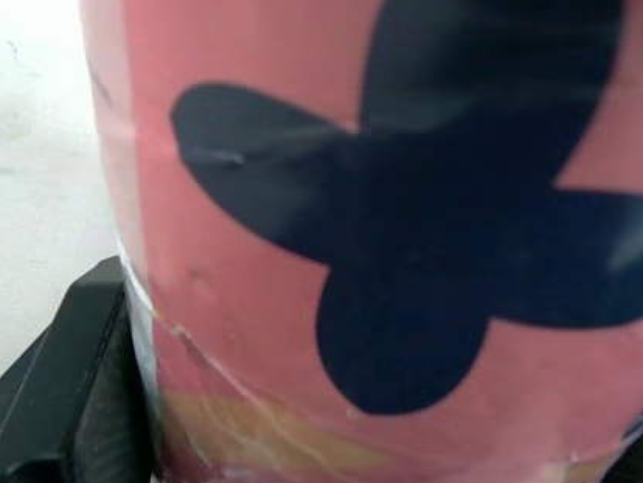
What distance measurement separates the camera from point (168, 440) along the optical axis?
66 millimetres

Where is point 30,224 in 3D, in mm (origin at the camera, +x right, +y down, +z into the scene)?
(-63, -4, 130)

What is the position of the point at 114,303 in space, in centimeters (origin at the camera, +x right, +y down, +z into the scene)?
(-2.4, 0.7, 6.9)

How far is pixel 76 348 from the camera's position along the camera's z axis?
64mm

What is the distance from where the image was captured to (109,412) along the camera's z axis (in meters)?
0.064

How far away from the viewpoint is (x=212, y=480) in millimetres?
64

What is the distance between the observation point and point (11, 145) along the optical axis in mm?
149

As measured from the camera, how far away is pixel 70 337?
0.065 metres

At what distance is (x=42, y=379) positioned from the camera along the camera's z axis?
0.202 ft

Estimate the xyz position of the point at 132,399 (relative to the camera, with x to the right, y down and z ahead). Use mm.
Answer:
(-22, 18, 70)

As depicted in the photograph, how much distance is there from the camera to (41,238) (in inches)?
5.03

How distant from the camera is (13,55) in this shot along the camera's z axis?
0.177 meters
